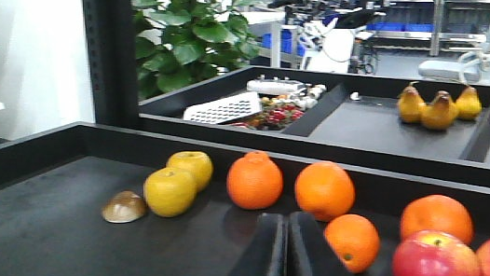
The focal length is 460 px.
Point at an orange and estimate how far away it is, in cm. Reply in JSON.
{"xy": [352, 236], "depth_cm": 58.2}
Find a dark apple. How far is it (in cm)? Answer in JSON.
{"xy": [437, 273], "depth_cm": 49.4}
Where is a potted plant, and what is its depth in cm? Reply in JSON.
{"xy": [195, 35], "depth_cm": 234.9}
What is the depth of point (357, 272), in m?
0.589
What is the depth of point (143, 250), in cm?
64.7
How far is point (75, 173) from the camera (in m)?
0.900
